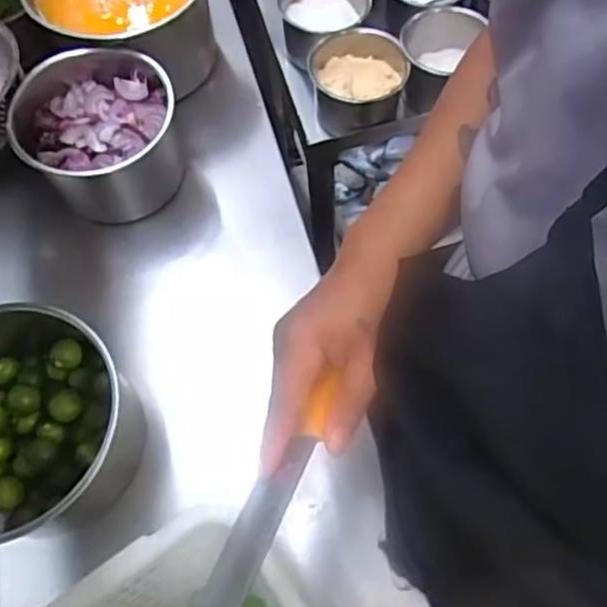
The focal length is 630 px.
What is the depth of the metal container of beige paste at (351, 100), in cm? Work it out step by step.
Endpoints: (357, 27), (357, 131)
True size ~ 13.1 cm
Apparent size = 131 - 27 = 104 px
Distance = focal length * true size / apparent size = 630 * 13.1 / 104 = 79.4 cm
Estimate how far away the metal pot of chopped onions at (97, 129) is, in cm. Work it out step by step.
Endpoints: (8, 138), (181, 139)
True size ~ 18.1 cm
Apparent size = sqrt((181 - 8)**2 + (139 - 138)**2) = 173 px
Distance = focal length * true size / apparent size = 630 * 18.1 / 173 = 65.9 cm
